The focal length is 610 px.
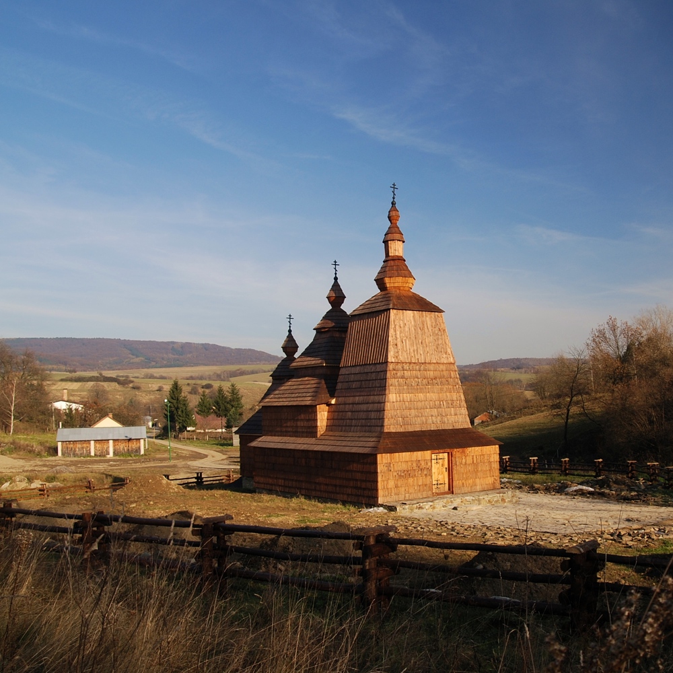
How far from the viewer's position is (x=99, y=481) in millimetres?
35875

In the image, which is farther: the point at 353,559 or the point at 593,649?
the point at 353,559

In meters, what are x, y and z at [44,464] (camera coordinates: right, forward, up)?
(-22.21, 46.47, -9.76)

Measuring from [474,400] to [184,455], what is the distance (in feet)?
123

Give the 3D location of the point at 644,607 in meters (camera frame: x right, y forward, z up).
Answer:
(3.63, 7.21, -3.20)

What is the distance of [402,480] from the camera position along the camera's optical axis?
21.7 m

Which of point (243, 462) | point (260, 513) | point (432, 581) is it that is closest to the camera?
point (432, 581)

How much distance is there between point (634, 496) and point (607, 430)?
14785 millimetres

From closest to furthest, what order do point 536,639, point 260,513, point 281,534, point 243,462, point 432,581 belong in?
point 536,639
point 281,534
point 432,581
point 260,513
point 243,462

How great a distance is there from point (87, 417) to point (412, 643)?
249ft

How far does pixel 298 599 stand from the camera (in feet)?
20.9

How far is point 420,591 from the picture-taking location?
19.3 ft

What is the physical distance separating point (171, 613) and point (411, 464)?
17499 mm

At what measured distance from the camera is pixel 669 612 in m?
2.38

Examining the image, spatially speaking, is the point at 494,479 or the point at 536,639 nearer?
the point at 536,639

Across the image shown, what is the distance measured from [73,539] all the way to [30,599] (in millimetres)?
3810

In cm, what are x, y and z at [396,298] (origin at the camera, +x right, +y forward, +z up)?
(235, 2411, 150)

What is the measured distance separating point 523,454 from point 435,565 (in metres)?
38.6

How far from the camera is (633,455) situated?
1367 inches

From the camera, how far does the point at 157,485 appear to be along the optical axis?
2773cm

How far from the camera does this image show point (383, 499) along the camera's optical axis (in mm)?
21141

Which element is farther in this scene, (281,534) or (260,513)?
(260,513)

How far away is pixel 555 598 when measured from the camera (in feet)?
27.1
